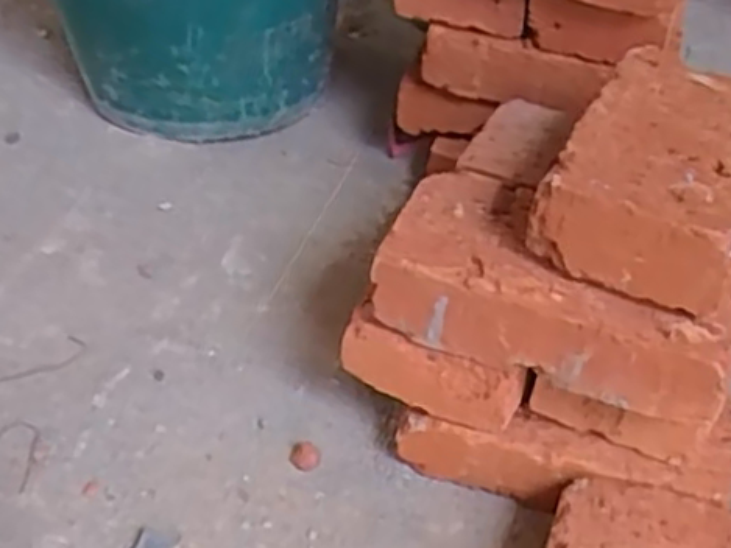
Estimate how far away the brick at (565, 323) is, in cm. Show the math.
Edges: (372, 262), (726, 377)
Physical span ≈ 20.9 cm
Span in the image = √((726 − 372)² + (377 − 262)²) = 372 px
Focal length ≈ 950 px
Depth = focal length × physical span ÷ span in the image = 950 × 20.9 ÷ 372 = 53.4 cm
